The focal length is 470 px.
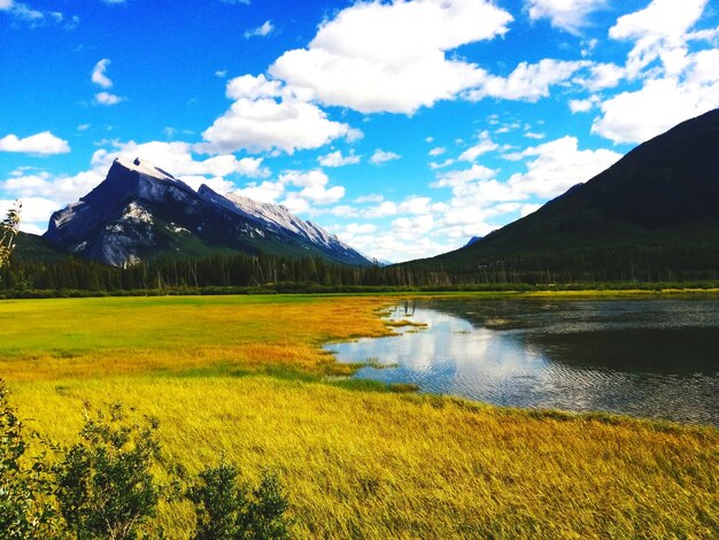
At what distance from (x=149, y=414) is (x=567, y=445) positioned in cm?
1900

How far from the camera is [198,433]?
65.1ft

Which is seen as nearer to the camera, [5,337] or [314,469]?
[314,469]

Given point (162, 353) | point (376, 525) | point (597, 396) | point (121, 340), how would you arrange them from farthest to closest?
point (121, 340)
point (162, 353)
point (597, 396)
point (376, 525)

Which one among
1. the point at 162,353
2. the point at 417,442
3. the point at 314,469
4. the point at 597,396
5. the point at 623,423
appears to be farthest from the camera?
the point at 162,353

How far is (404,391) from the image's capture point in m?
30.8

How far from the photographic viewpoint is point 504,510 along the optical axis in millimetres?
12180

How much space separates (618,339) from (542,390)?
27555mm

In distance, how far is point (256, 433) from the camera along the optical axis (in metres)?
19.6

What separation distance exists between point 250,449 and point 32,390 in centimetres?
1981

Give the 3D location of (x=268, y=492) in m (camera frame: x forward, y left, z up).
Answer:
(9.11, 1.79, -4.35)

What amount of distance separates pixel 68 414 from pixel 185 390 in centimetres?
701

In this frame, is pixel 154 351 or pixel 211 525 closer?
pixel 211 525

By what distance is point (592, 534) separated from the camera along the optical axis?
10891mm

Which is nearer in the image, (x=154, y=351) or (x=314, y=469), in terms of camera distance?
(x=314, y=469)

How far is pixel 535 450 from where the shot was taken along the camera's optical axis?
17.5 metres

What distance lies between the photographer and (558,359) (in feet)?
137

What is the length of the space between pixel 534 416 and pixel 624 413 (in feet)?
18.1

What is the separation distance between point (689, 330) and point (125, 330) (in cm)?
7346

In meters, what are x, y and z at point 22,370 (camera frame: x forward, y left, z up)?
(37.09, 26.86, -8.01)

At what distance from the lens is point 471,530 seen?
1127cm

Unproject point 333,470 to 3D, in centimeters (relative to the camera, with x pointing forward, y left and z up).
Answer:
(1541, 86, -663)

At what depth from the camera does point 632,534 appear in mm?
10797
